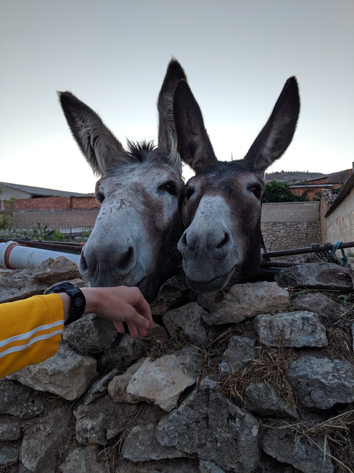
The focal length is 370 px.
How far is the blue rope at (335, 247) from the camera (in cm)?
124.0
